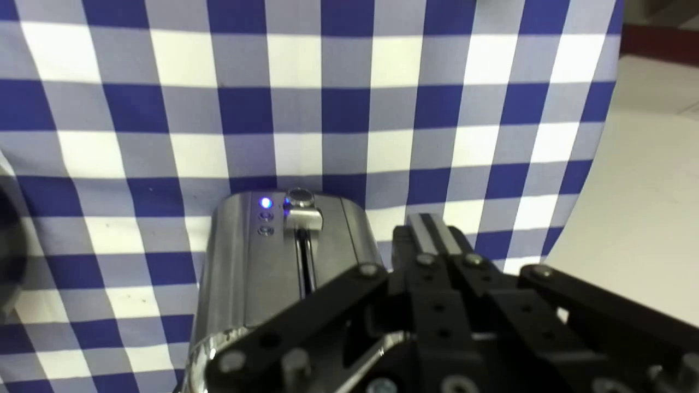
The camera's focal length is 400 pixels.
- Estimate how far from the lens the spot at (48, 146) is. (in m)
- 0.335 meters
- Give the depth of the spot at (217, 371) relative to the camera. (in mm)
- 79 millimeters
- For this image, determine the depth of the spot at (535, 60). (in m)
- 0.365 meters
